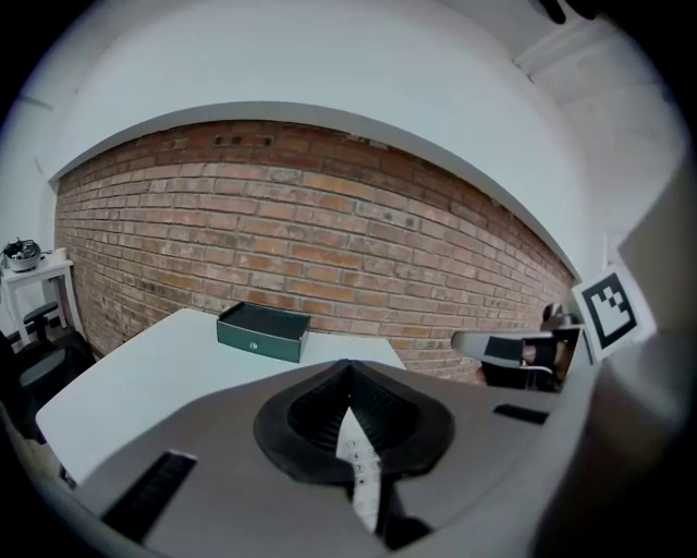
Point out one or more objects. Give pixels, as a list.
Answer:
- keypad [361, 468]

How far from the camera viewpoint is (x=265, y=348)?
38.7cm

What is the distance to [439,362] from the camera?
2.387 ft

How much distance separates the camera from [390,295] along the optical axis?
59.9 centimetres

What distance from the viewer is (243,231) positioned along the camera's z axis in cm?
47.6

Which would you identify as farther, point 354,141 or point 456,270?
point 456,270

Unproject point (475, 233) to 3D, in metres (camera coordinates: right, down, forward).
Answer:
(0.561, -0.201, 0.608)

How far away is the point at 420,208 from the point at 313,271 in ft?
1.473

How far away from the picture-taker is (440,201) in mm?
554

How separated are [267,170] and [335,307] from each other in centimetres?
52.1

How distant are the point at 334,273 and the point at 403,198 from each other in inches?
14.03

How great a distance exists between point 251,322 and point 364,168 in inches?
23.59

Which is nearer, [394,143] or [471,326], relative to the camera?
[394,143]

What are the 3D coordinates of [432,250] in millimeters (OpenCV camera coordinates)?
(327, -113, 590)

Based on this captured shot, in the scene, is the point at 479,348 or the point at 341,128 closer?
the point at 479,348

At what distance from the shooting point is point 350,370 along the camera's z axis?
0.103m

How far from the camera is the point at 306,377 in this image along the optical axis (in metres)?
0.084

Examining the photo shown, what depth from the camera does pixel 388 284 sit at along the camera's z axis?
589 mm
